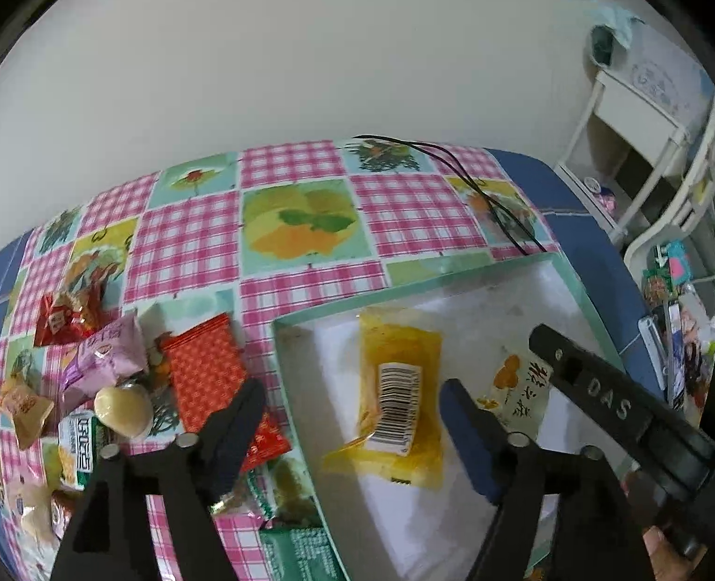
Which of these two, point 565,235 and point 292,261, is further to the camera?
point 565,235

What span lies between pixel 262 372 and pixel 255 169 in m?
0.240

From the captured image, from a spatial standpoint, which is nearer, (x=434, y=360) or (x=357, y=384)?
(x=434, y=360)

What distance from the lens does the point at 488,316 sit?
9.15 inches

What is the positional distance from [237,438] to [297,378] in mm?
112

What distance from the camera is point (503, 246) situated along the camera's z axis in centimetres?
28.5

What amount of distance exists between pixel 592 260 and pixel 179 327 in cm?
50.0

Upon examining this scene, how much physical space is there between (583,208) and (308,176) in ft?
1.552

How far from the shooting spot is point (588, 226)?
0.358m

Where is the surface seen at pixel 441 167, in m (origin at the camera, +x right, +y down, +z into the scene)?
(0.113, -0.167, 0.350)

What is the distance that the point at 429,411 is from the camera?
143mm

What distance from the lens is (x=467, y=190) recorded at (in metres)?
0.329

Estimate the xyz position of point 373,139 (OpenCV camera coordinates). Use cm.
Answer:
(2.4, -21.4, 36.7)

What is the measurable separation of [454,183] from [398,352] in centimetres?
26.1

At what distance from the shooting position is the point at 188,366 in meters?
0.169

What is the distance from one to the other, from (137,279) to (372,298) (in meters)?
0.221

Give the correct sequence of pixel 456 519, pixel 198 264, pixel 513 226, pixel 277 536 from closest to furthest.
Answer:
pixel 277 536 < pixel 456 519 < pixel 198 264 < pixel 513 226

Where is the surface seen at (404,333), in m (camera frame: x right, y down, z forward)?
(0.028, 0.026, 0.169)

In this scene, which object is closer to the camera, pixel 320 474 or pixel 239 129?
pixel 320 474

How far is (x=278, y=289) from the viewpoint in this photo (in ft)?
0.745

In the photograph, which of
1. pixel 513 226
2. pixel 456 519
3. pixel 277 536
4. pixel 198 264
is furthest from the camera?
pixel 513 226

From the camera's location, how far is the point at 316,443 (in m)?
0.166

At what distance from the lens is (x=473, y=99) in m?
0.352
